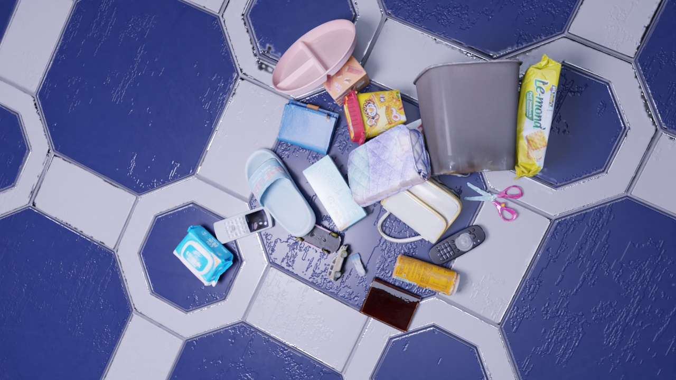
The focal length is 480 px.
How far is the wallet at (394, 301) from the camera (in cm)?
114.5
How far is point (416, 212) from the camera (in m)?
1.083
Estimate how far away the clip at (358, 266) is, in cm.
115.7
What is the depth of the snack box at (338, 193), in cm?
115.0
